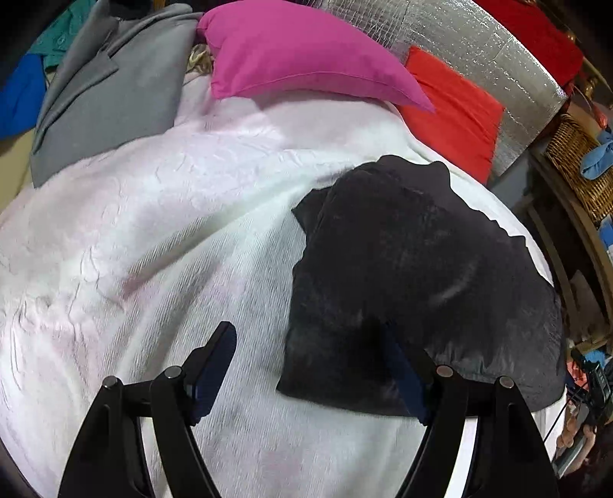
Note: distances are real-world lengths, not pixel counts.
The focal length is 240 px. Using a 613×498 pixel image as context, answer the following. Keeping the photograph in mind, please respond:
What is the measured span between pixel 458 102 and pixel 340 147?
55.9 cm

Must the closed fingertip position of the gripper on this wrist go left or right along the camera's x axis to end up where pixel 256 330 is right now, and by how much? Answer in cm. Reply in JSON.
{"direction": "left", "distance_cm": 3.6}

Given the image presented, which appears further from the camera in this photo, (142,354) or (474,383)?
(142,354)

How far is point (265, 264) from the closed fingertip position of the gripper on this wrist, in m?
0.08

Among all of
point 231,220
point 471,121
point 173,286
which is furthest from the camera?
point 471,121

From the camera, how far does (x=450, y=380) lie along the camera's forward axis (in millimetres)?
62

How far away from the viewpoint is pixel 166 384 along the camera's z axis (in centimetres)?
6.3

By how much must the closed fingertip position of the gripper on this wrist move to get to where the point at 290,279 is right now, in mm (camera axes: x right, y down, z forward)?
(-13, -21, 61)

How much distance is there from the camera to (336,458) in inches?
4.97

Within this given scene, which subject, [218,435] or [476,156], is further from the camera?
[476,156]

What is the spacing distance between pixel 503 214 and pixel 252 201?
657mm

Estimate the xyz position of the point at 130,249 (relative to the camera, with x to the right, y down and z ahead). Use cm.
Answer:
(-15.2, -1.1, 16.1)

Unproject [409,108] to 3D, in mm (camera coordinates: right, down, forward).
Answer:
(290, -437, 512)

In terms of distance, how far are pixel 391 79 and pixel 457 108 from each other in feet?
1.48

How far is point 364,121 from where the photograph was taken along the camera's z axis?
1.142 ft

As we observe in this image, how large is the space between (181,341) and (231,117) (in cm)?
34.5

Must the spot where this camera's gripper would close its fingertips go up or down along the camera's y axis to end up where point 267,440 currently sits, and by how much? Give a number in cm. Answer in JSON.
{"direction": "down", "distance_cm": 8.5}

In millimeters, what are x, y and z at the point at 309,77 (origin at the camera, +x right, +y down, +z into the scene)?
(4, -242, 237)

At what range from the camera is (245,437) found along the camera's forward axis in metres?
0.12

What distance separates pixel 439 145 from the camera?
52.6 cm

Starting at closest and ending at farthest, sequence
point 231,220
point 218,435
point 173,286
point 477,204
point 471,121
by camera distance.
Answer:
point 218,435 → point 173,286 → point 231,220 → point 477,204 → point 471,121

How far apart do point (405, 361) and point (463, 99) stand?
2.789 feet

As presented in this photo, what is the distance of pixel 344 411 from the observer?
0.15 m

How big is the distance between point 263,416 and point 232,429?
0.02 metres

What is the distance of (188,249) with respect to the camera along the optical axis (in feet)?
0.58

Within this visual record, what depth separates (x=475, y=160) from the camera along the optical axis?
547mm

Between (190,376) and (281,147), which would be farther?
(281,147)
